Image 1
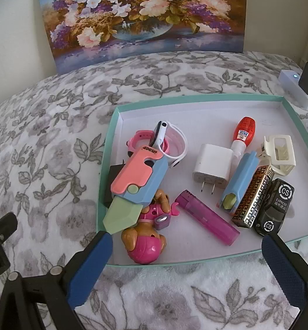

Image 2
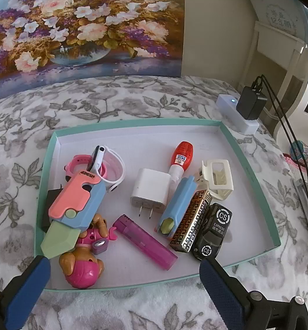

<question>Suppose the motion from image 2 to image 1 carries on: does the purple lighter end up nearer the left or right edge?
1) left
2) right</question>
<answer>2) right</answer>
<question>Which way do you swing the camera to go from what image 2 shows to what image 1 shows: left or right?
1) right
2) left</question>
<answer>2) left</answer>
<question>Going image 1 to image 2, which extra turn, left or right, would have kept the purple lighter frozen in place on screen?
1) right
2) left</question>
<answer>2) left</answer>
